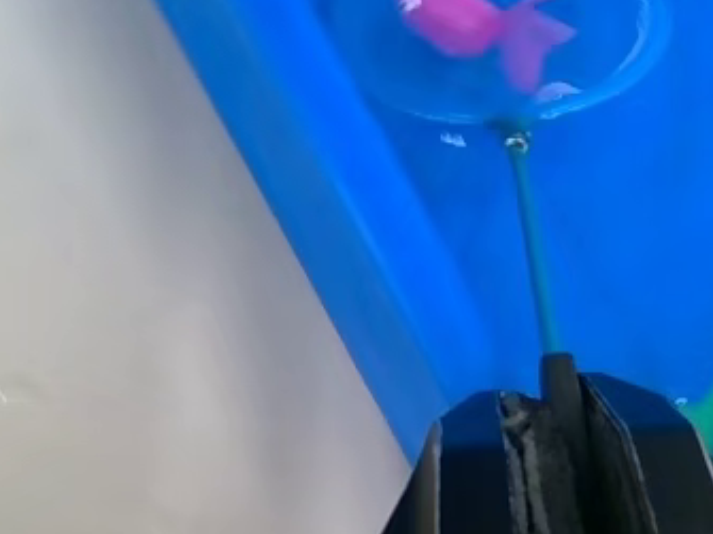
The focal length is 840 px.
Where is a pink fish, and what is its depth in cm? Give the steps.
Location: (452, 13)
Opposite edges: (403, 18), (563, 43)
Apparent size = √((563 - 403)² + (43 - 18)²) = 162 px
Real size ≈ 3.5 cm
Depth = focal length × real size / apparent size = 840 × 3.5 / 162 = 18.1 cm
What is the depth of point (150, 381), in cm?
17.3
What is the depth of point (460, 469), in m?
0.072
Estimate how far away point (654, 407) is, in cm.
8.0
